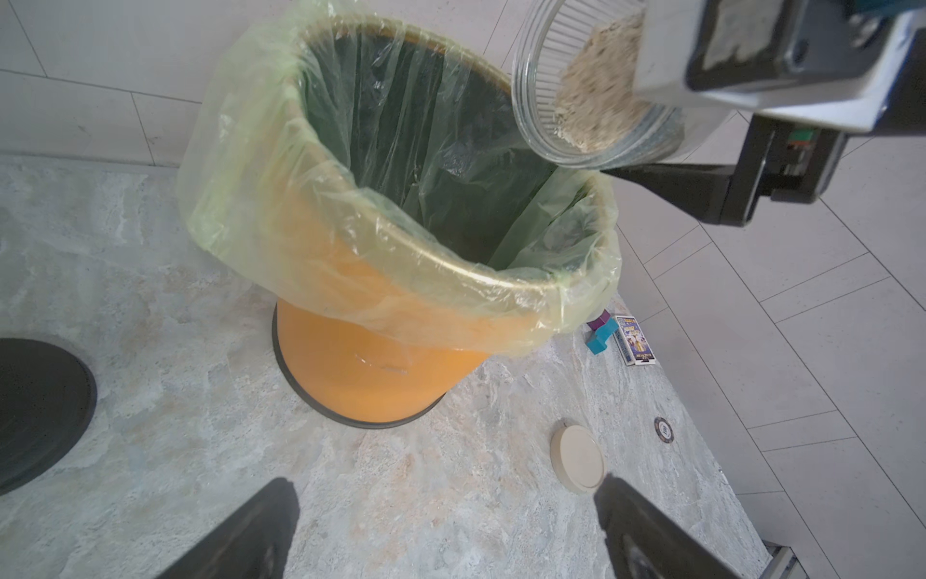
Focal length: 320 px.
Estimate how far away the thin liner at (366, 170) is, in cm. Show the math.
True span ≈ 24.7 cm
Edge pixels: (206, 98), (617, 284)
Span in pixels = √((617 − 206)² + (284 − 98)²) = 451 px
Distance = focal length × true span ÷ span in pixels = 320 × 24.7 ÷ 451 = 17.5 cm
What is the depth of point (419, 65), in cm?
25.1
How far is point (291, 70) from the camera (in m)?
0.155
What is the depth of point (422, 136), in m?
0.295
